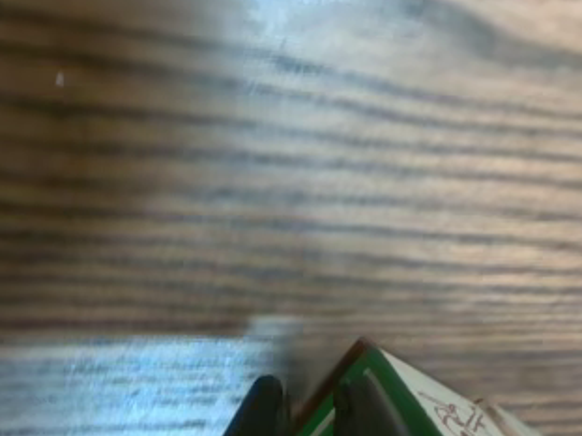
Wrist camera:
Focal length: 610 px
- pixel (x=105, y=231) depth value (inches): 3.9
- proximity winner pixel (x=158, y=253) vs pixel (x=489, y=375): pixel (x=158, y=253)
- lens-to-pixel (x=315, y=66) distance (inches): 3.8
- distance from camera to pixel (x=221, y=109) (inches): 3.8
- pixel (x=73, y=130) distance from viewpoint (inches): 3.6
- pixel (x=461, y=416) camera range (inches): 4.3
